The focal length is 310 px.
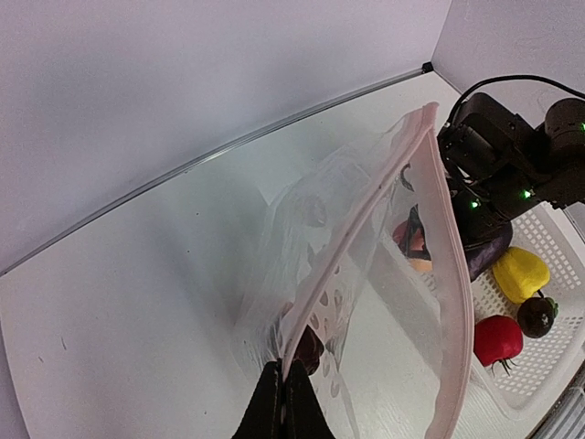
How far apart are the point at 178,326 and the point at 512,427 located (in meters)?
0.546

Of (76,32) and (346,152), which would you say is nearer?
(76,32)

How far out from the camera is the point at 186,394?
366 millimetres

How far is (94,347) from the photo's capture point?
0.392 metres

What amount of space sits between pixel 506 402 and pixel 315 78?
658mm

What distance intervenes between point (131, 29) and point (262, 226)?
1.118ft

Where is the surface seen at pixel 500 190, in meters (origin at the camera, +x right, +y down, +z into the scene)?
(0.197, -0.021, 0.235)

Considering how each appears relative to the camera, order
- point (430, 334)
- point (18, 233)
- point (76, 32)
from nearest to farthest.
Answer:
point (76, 32) → point (430, 334) → point (18, 233)

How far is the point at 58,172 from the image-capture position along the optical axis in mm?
406

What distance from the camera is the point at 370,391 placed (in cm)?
36.1

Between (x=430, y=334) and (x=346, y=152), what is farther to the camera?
(x=346, y=152)

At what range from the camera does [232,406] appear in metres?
0.360

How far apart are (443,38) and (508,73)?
188 mm

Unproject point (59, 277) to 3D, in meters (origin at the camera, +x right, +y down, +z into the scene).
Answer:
(-0.397, 0.112, 0.445)

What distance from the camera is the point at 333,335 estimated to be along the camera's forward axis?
400 millimetres

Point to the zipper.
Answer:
(452,238)

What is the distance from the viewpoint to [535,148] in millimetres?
200

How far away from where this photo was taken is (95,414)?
1.125 feet
